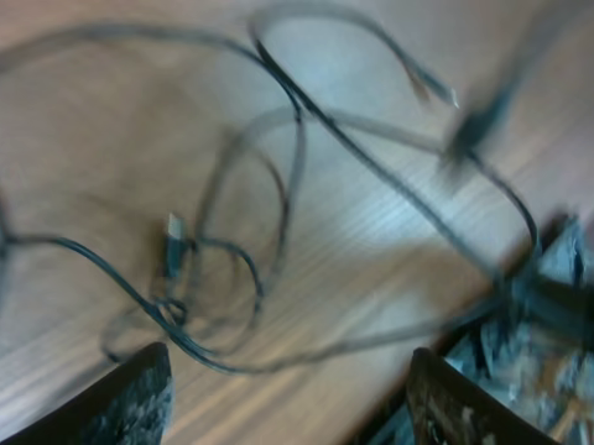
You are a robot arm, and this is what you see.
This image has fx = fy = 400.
Q1. How distant is the surface at x=12, y=335 from the surface at x=284, y=64?
A1. Approx. 0.219 m.

Q2. How distant is the surface at x=241, y=181 from the surface at x=574, y=137?
A2. Approx. 0.475 m.

Q3. How distant is the surface at x=350, y=166 from the surface at x=526, y=176?
A3. Approx. 0.267 m.

